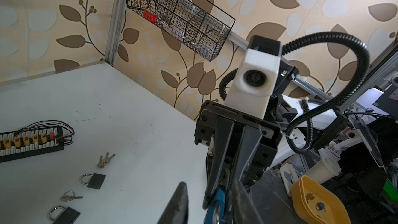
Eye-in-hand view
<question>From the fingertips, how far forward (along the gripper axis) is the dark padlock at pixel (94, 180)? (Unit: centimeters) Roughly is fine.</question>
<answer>21</answer>
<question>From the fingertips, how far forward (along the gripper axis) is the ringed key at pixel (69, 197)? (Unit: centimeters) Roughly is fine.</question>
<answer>16</answer>
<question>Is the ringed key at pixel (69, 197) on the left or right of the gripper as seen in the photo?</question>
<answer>left</answer>
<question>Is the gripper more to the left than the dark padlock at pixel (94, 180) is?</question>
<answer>No</answer>
